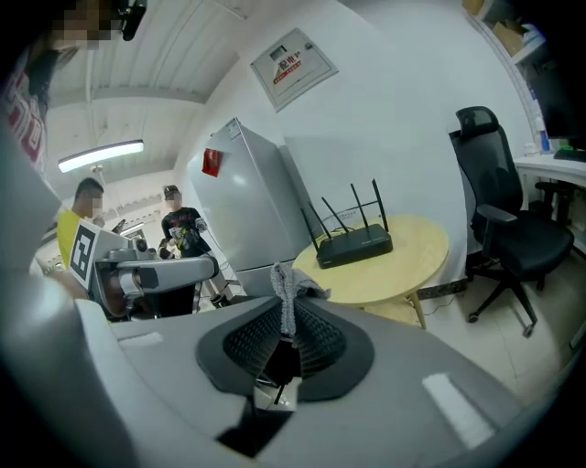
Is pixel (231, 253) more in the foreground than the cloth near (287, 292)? no
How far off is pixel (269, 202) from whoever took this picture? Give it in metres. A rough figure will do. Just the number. 0.66
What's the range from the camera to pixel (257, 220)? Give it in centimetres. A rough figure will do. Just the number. 71
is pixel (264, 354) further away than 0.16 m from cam no
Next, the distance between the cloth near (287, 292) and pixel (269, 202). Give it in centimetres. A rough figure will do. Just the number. 60
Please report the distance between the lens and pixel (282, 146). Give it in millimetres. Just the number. 1028
